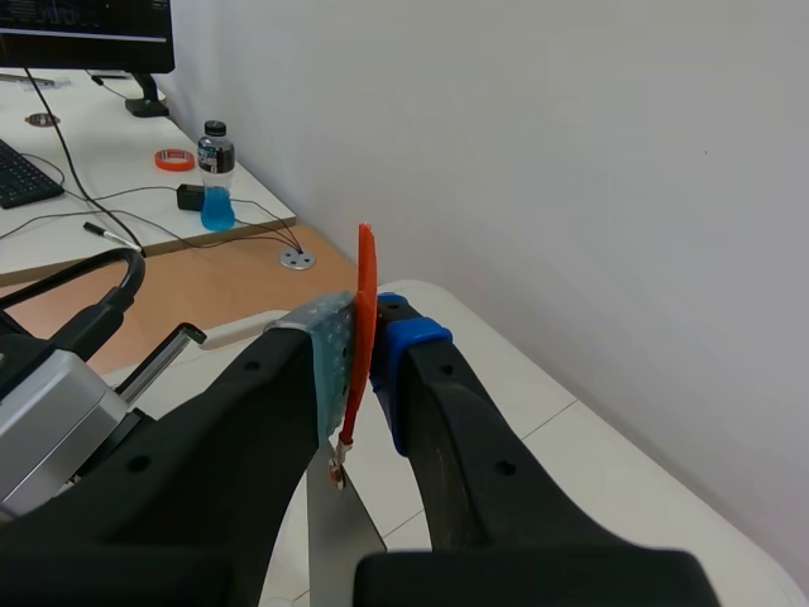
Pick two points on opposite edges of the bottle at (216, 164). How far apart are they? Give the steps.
Physical size ≈ 23.0 cm
Endpoints: (216, 120), (216, 230)
Size in pixels = 230 - 120 = 110 px
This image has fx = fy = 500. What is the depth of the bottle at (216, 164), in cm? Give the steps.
Distance from the camera = focal length × physical size / size in pixels = 500 × 23.0 / 110 = 104.5 cm
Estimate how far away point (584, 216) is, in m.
0.659
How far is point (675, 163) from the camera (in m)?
0.556
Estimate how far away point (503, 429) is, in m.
0.074
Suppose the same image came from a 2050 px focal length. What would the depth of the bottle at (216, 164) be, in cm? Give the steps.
Distance from the camera = focal length × physical size / size in pixels = 2050 × 23.0 / 110 = 428.6 cm
